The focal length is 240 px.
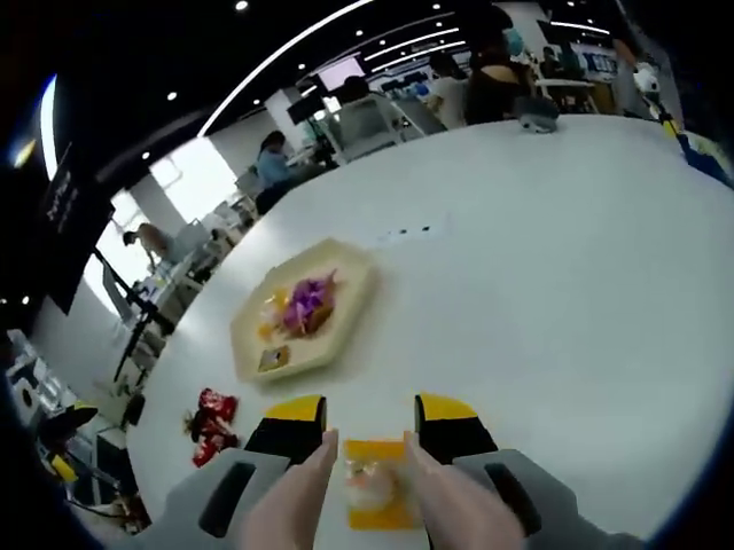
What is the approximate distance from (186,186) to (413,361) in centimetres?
557.8

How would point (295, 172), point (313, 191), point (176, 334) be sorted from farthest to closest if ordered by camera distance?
point (295, 172), point (313, 191), point (176, 334)

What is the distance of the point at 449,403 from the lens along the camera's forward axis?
0.094 m

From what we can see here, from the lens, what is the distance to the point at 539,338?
0.143 m

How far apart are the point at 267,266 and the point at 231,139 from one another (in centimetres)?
612.7

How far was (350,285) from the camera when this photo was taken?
27.8cm

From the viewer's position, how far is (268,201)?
84.15 inches

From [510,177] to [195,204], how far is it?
17.869 ft

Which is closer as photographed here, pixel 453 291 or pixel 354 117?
pixel 453 291

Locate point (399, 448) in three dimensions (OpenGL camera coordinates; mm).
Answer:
(18, -106, -129)

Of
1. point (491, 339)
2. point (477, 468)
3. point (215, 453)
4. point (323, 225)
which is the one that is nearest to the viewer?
point (477, 468)

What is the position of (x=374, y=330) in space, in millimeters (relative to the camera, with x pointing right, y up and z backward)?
(3, -44, -225)

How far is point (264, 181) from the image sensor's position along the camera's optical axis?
7.080ft

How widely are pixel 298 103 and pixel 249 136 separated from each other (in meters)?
2.954

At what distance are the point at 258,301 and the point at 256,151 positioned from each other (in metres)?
6.372

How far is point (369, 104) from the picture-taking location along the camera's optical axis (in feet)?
4.297

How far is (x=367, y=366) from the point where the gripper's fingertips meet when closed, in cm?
7.5

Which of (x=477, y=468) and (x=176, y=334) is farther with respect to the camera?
(x=176, y=334)

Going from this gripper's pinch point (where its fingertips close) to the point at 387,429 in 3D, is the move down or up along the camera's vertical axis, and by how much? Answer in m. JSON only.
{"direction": "down", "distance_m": 0.050}

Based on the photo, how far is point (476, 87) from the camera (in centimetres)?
54.8

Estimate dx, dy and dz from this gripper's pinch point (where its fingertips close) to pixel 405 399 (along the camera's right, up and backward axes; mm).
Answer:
(14, -30, -36)

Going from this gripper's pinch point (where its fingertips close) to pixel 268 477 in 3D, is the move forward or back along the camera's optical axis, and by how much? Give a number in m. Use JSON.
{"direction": "back", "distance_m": 0.084}

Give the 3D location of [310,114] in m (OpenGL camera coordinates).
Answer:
(-0.924, 2.580, -2.954)

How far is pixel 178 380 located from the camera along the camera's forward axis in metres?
0.334

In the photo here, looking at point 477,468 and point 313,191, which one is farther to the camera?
point 313,191

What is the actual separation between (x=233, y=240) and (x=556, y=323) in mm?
4958

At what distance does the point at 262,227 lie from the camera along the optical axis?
76.5cm
